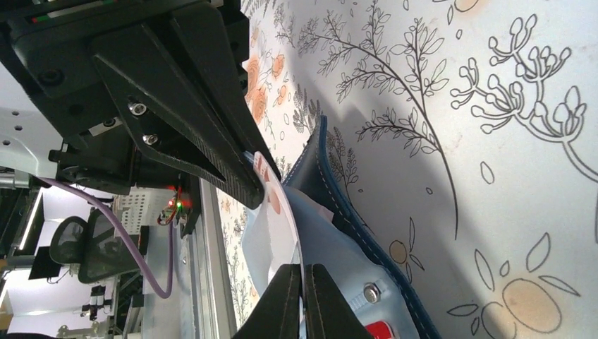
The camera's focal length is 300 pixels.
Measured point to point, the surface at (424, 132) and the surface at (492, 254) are 0.045 m apart.
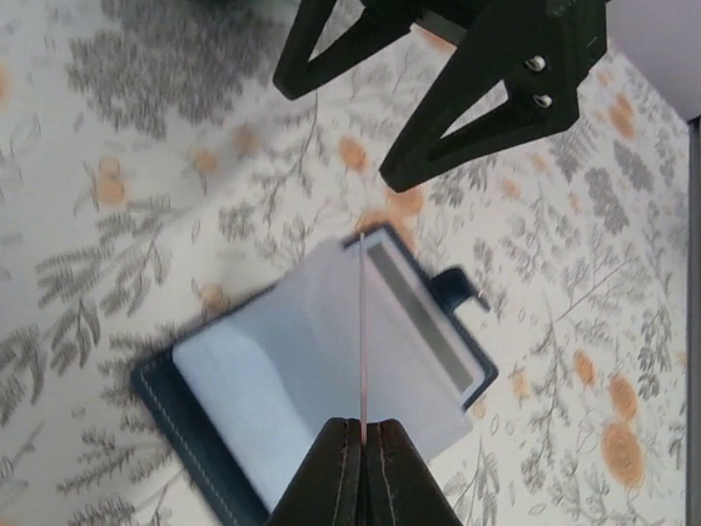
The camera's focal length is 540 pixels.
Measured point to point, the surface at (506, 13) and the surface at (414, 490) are 0.154 m apart.
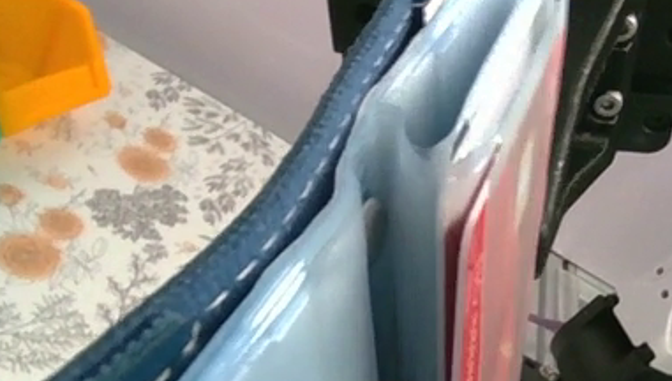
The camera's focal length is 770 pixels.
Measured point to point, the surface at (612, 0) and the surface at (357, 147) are 0.095 m apart.
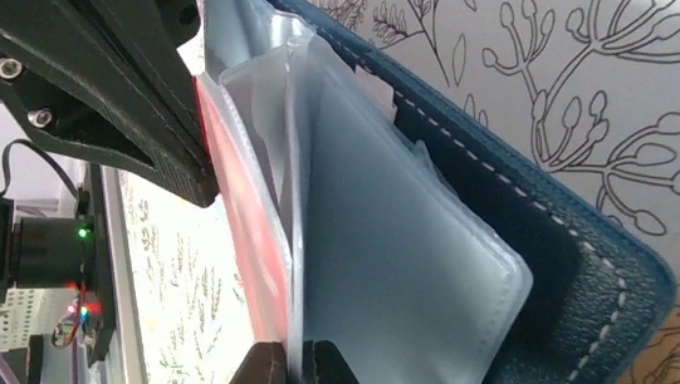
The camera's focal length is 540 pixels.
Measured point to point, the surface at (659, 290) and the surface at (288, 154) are 0.055 m apart.
